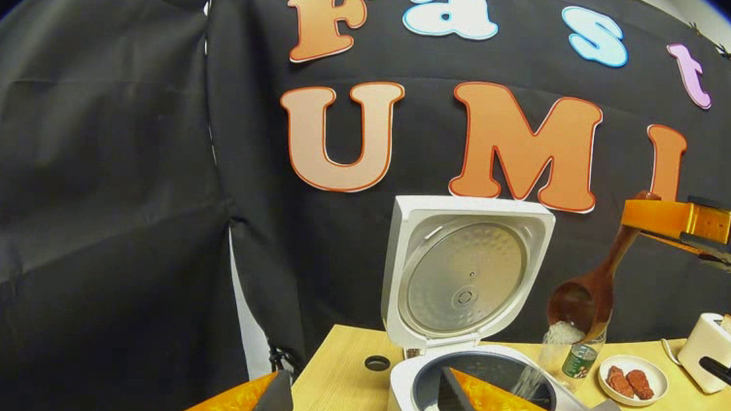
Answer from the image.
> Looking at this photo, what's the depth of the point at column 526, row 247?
Depth: 37.0 cm.
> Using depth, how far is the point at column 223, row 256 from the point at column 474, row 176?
72.6 cm
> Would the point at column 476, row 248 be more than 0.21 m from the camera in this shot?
yes
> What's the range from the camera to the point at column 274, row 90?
Roughly 78.8 cm.
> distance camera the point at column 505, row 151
That's 62.5 cm.
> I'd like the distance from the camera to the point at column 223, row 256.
Roughly 83.5 cm from the viewpoint.
